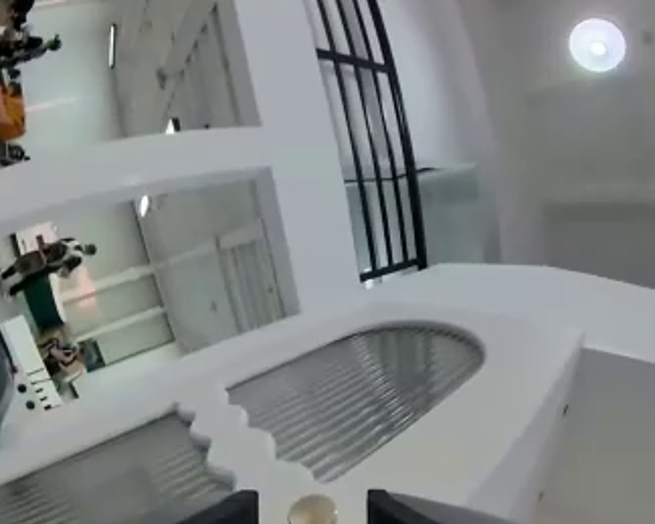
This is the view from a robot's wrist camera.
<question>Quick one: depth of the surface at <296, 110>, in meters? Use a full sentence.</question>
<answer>Looking through the camera, the surface at <296, 110> is about 1.631 meters away.</answer>
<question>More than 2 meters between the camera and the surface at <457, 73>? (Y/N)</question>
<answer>Y</answer>
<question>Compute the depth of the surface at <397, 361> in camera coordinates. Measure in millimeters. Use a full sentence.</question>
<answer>The camera sees the surface at <397, 361> at a depth of 274 millimeters.</answer>
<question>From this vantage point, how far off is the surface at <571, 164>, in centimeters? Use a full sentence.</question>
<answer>The estimated depth of the surface at <571, 164> from the camera is 305.6 centimeters.</answer>
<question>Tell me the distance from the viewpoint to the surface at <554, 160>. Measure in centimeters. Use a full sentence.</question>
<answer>Looking through the camera, the surface at <554, 160> is about 312.6 centimeters away.</answer>
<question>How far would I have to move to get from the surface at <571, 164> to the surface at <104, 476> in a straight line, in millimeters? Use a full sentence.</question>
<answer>A straight line from the surface at <571, 164> to the surface at <104, 476> would be 4318 millimeters long.</answer>
